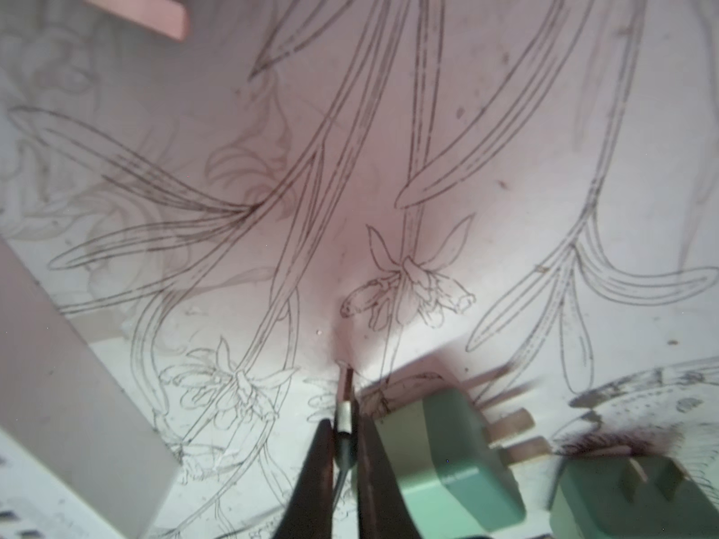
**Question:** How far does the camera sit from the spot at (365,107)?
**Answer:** About 7 centimeters.

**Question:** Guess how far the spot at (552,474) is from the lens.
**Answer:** About 14 centimeters.

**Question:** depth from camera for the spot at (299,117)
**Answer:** About 7 centimeters.

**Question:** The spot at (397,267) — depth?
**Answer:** About 9 centimeters.

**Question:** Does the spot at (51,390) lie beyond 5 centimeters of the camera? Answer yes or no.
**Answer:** Yes.

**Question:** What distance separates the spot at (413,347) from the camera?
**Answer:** About 11 centimeters.

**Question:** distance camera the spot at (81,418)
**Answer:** About 10 centimeters.

